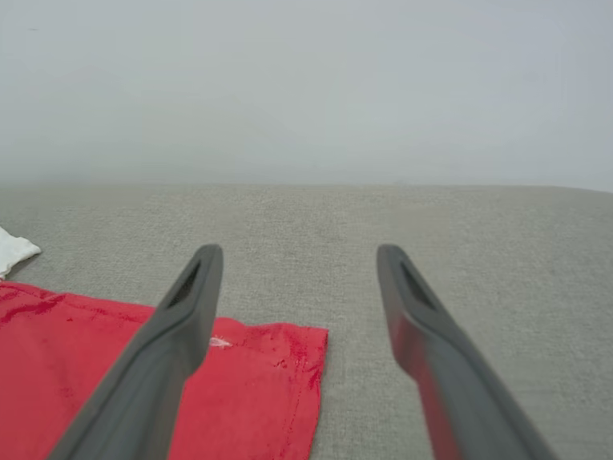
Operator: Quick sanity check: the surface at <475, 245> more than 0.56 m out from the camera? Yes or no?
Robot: No.
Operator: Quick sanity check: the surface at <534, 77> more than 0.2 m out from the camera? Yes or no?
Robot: Yes.
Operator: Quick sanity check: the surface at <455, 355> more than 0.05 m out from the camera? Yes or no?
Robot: Yes.
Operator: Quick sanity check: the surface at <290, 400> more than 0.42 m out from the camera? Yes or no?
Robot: No.
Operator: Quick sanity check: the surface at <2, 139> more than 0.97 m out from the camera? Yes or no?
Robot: No.
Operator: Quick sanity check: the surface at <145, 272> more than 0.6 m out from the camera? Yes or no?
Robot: No.
